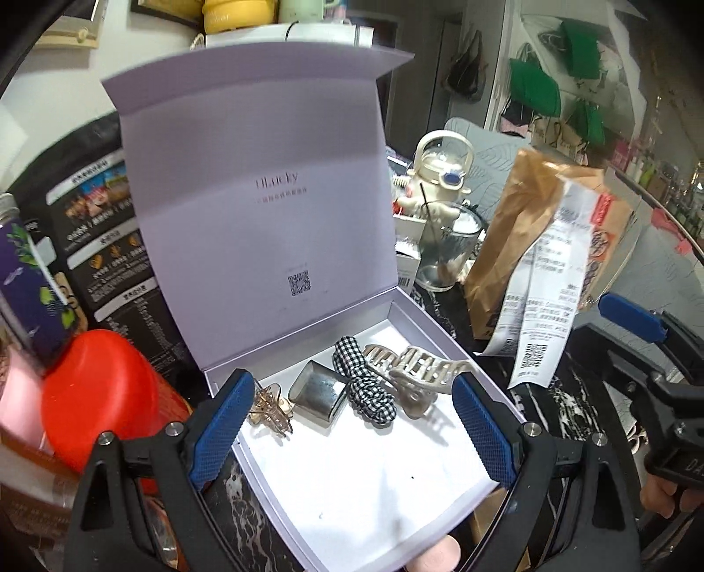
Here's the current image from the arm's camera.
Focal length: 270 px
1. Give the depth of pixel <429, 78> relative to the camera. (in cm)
About 214.8 cm from the camera.
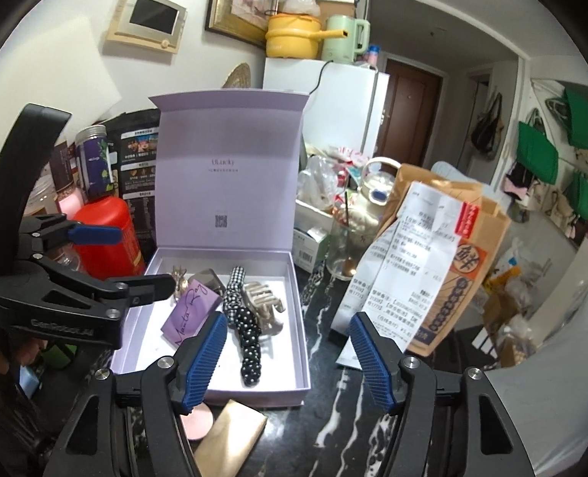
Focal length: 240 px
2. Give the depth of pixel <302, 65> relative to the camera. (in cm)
About 76.2 cm from the camera.
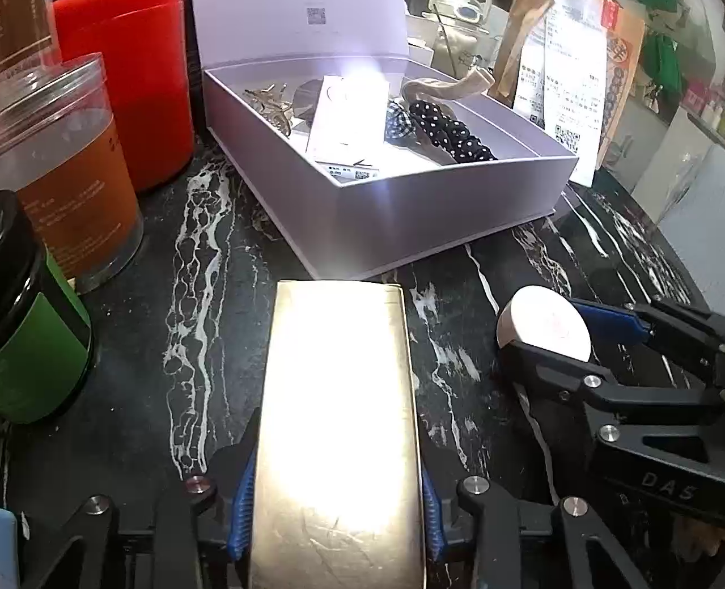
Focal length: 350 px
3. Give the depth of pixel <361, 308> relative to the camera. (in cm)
About 11.6 cm from the camera.
